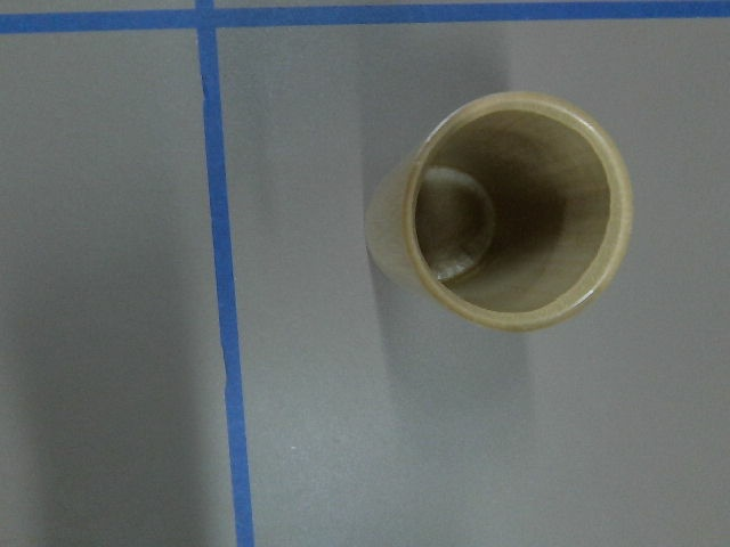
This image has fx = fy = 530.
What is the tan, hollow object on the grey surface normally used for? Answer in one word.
Drinking
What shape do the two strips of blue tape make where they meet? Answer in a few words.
A cross
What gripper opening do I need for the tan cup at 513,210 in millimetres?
83mm
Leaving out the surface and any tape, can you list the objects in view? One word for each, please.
Cup
